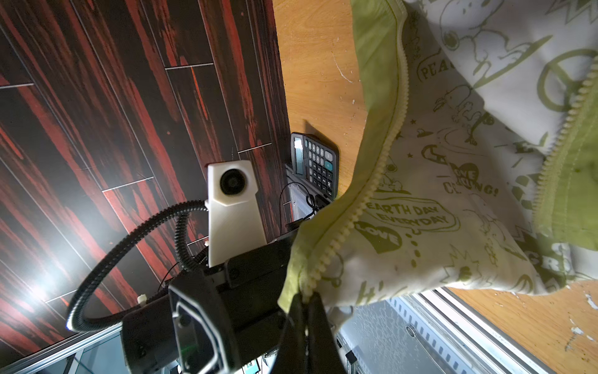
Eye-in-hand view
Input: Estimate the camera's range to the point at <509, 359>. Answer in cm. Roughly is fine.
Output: It's 24 cm away.
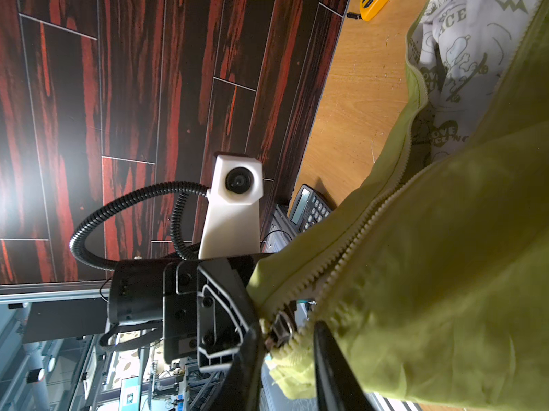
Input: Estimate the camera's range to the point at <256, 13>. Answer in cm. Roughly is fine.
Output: It's 54 cm away.
